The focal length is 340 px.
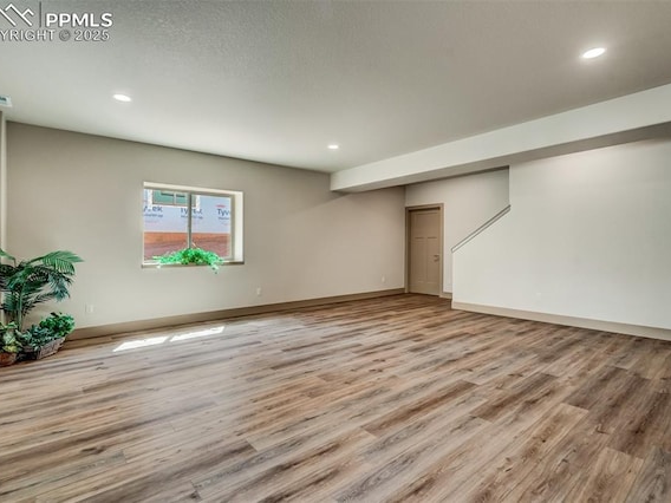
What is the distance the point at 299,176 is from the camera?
6.80m

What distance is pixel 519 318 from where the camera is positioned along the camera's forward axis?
5.71 m

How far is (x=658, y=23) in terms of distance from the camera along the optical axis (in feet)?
7.56

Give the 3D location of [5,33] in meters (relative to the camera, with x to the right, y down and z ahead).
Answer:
(-2.41, -1.59, 2.51)

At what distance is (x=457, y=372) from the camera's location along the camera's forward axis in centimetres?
328

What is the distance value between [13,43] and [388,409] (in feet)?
13.1

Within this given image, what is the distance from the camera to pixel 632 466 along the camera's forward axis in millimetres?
1870

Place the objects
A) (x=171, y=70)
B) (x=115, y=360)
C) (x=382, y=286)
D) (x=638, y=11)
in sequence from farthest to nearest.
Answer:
(x=382, y=286) → (x=115, y=360) → (x=171, y=70) → (x=638, y=11)

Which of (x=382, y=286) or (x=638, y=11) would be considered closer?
(x=638, y=11)

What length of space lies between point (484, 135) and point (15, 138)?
6036 millimetres

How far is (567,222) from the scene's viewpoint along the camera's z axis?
5.25 metres

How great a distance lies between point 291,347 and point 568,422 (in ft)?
9.34

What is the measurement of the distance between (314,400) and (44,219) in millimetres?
4276

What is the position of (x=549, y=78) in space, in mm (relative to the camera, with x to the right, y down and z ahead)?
(2001, -1613, 3091)

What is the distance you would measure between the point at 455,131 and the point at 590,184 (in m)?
2.37

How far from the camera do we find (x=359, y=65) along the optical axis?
289 centimetres

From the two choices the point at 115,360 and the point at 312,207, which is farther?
the point at 312,207

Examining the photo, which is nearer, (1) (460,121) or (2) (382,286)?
(1) (460,121)

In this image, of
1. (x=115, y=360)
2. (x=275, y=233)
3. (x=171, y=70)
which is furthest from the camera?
(x=275, y=233)

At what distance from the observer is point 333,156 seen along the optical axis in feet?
19.1

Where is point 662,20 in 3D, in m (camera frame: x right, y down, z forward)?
(2.27, -1.60, 2.28)

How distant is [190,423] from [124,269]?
336 cm

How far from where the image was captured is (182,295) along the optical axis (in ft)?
17.8
